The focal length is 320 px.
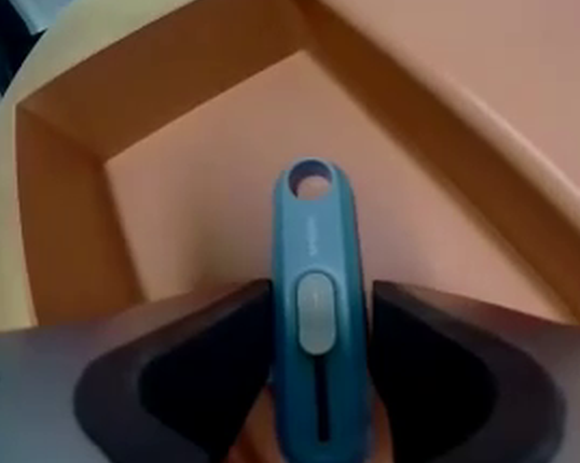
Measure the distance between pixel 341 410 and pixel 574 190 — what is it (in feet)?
0.287

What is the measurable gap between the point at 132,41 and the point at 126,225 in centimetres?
8.0

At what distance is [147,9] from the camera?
20.2cm

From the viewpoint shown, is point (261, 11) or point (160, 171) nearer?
point (261, 11)

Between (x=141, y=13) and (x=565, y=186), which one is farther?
(x=141, y=13)

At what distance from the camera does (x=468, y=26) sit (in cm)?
7.7

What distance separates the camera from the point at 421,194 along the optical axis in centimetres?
12.5

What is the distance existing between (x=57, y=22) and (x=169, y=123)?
0.196m

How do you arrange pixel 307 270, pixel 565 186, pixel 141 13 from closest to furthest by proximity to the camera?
pixel 565 186 < pixel 307 270 < pixel 141 13

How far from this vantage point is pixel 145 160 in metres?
0.151

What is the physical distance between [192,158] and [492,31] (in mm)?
133

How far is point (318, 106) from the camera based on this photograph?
14.4 cm

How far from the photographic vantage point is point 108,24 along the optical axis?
0.203 m

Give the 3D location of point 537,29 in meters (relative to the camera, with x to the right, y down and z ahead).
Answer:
(0.081, -0.061, 0.073)

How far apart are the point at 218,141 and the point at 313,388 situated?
10.9cm

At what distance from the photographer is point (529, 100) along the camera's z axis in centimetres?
6.9

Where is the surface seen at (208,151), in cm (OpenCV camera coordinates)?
(-3.9, -3.5, 14.7)

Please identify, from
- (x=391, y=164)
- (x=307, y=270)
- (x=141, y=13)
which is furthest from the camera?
(x=141, y=13)

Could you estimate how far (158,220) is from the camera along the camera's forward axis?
5.63 inches

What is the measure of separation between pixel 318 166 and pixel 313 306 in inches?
1.87

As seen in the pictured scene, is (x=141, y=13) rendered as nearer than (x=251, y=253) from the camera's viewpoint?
No

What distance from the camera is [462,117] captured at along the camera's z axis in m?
0.074

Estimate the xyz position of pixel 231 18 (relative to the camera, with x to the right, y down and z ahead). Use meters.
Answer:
(-0.028, -0.089, 0.119)
